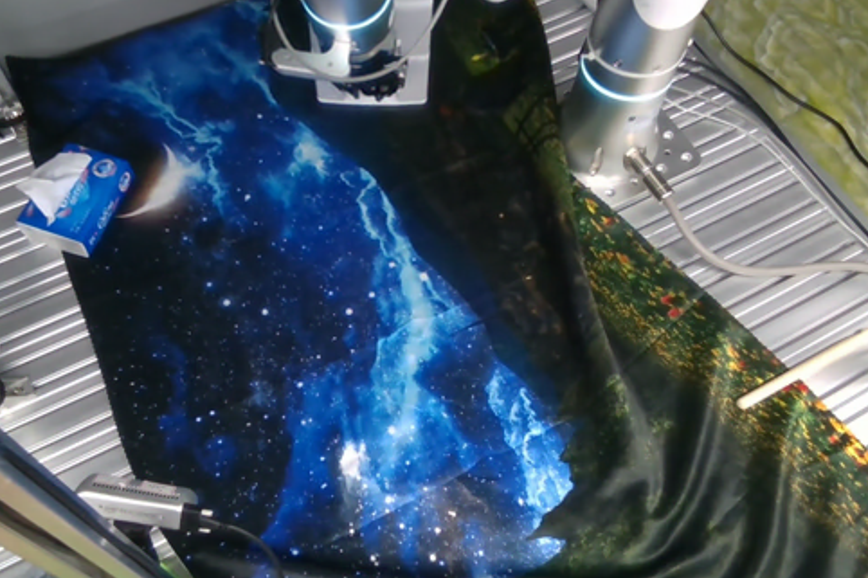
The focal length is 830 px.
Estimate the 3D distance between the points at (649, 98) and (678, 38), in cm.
10.1
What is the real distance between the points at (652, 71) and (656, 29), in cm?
7.1
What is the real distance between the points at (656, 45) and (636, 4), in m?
0.068
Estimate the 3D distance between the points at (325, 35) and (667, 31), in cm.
40.1
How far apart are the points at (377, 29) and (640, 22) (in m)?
0.310
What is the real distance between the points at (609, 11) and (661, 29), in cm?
6.8
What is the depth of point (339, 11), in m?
0.841
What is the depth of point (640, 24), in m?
0.970
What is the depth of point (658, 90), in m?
1.079
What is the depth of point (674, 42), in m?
0.997
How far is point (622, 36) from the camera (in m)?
1.000
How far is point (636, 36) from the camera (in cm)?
98.8
